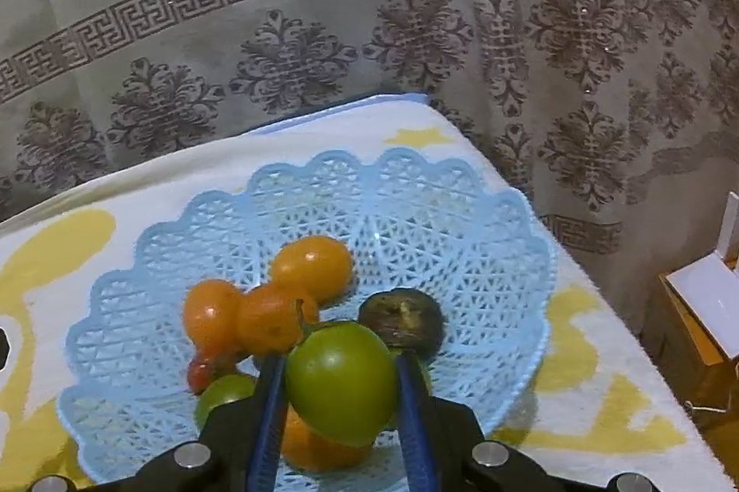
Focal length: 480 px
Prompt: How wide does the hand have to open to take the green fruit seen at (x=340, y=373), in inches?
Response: ~1.1 in.

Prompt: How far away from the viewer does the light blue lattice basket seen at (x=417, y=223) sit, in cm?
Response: ~25.3 cm.

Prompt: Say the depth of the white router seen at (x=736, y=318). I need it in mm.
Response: ~610 mm.

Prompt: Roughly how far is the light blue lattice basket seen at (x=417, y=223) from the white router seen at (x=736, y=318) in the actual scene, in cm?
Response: ~75.9 cm.

